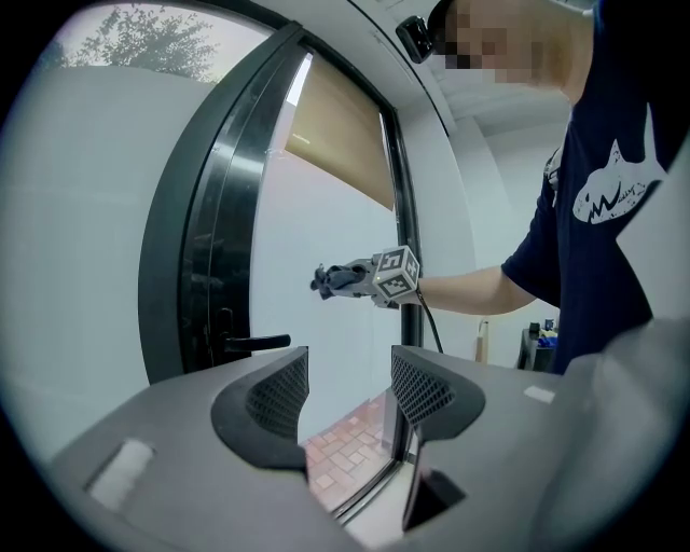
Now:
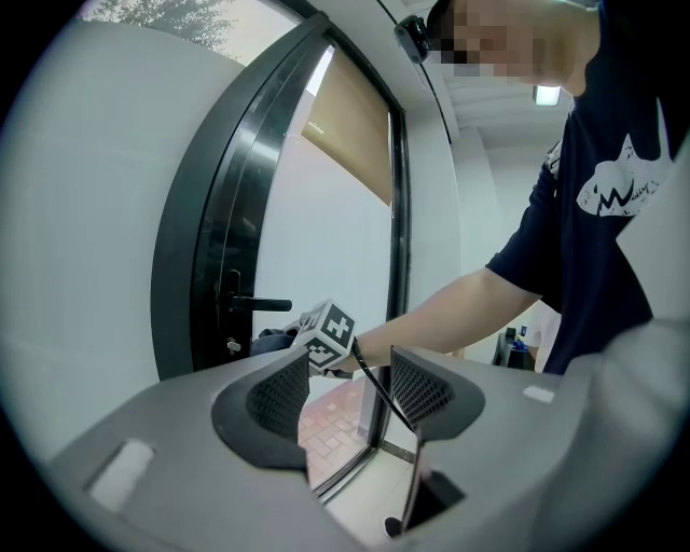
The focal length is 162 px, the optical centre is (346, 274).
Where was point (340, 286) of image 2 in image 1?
[345, 305]
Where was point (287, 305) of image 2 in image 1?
[285, 340]
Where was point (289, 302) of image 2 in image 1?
[287, 337]
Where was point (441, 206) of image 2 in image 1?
[447, 203]
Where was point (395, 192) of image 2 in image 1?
[396, 194]
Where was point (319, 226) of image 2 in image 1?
[316, 244]
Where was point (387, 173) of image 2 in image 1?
[386, 175]
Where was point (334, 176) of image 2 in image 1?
[327, 187]
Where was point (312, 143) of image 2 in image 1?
[298, 157]
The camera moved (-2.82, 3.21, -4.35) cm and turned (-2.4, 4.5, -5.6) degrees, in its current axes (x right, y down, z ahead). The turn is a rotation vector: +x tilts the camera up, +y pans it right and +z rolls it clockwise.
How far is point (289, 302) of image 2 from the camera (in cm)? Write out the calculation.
Same point in image 1: (287, 337)
Lens distortion: small
Corrected for the turn = (287, 337) rotated by (2.4, -4.5, 5.6) degrees = (267, 325)
Disparity in y = 325 - 302 = 23 px
Pixels from centre = 325 - 274 = 51 px
Depth = (focal length * move down - pixels from centre * move ahead) / disparity = (162 * 3.21 - 51 * (-4.35)) / 23 = (520.02 - (-221.85)) / 23 = 741.87 / 23 = 32.3 cm
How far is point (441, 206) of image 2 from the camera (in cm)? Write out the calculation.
Same point in image 1: (447, 203)
Lens distortion: too large to triangulate
Depth by eye: about 77.4 cm
